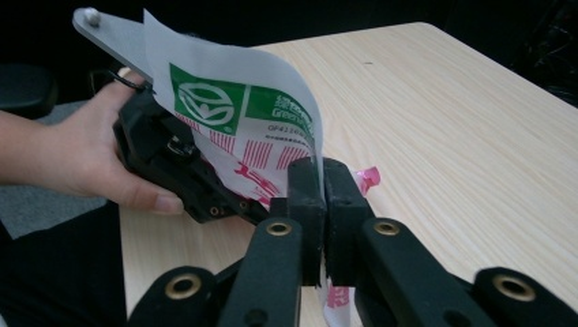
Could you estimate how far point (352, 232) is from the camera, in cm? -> About 7.8 cm
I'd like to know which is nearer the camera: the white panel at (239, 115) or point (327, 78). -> The white panel at (239, 115)
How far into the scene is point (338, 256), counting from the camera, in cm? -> About 8.0 cm
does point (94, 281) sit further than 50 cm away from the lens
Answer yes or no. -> No
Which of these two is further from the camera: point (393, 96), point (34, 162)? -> Point (393, 96)
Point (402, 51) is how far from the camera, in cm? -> About 51.2 cm
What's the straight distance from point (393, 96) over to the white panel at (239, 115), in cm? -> About 37.0 cm
